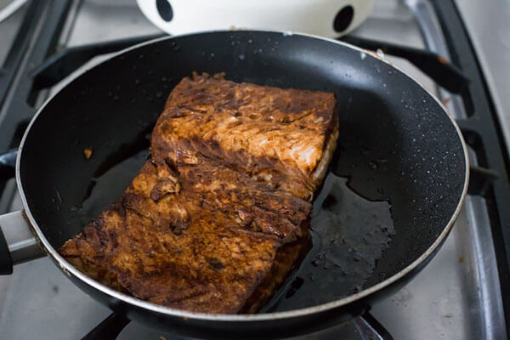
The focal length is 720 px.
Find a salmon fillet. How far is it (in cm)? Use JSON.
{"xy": [217, 199], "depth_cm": 40.2}
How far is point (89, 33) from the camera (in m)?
0.594
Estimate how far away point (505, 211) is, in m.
0.429
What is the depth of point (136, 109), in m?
0.495
